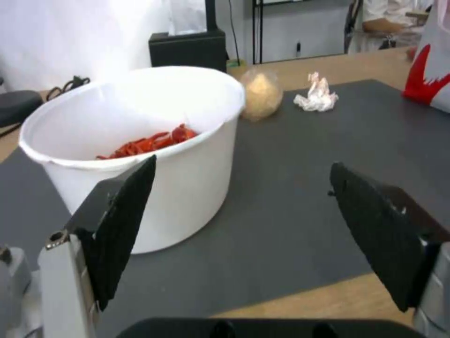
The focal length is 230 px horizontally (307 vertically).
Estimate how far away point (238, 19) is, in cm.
290.5
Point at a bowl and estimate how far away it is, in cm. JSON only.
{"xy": [83, 125], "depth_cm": 29.8}
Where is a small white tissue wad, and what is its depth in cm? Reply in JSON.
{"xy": [319, 100], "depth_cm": 44.3}
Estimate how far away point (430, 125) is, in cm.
37.8
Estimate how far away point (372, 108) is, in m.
0.44
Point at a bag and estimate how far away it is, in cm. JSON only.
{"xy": [429, 78], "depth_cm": 41.6}
